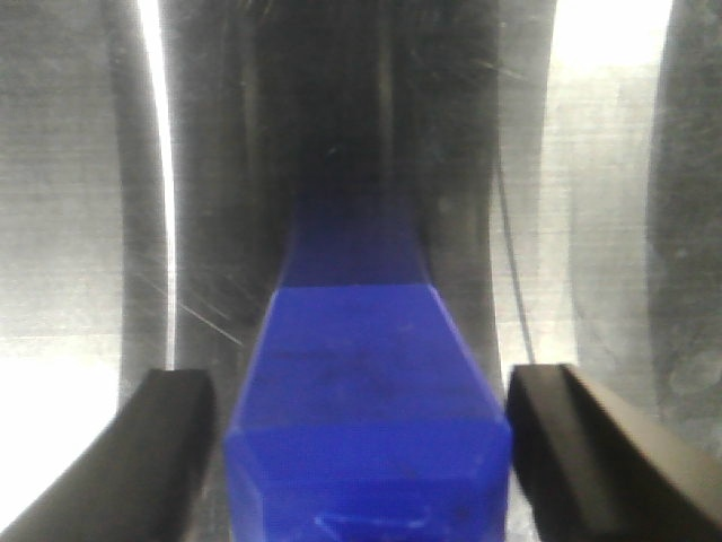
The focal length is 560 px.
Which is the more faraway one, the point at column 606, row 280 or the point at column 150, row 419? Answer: The point at column 606, row 280 lies farther out.
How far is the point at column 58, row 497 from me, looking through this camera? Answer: It's 7 centimetres away.
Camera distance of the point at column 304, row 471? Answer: Approximately 9 centimetres.
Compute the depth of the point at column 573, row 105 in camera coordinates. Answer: Maybe 16 centimetres.
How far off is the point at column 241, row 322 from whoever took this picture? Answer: Approximately 17 centimetres.
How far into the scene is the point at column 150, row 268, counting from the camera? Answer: About 16 centimetres from the camera.
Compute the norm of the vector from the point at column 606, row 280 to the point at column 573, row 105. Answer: ~5 centimetres
